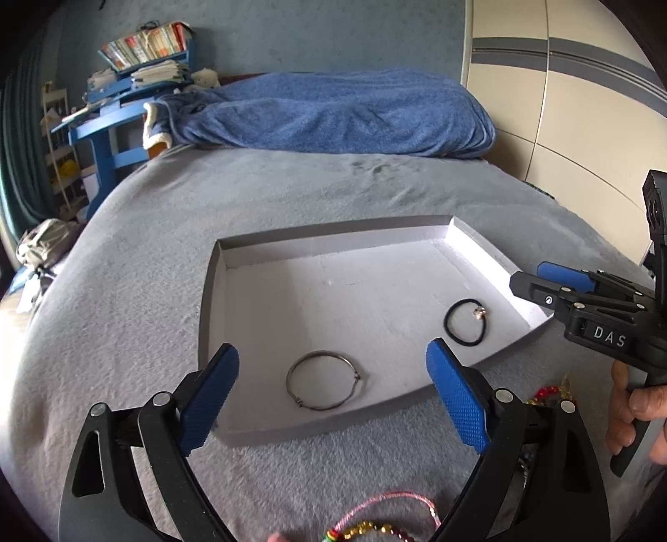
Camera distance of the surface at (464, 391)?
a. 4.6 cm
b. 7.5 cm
b. 7.5 cm
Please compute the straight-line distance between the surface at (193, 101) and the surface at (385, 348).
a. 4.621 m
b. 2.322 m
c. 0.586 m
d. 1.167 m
d. 1.167 m
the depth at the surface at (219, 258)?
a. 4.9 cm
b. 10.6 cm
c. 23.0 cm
c. 23.0 cm
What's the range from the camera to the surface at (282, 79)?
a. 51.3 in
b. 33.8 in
b. 33.8 in
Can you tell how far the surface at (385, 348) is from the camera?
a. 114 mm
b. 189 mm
b. 189 mm
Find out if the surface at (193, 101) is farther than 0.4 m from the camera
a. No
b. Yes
b. Yes
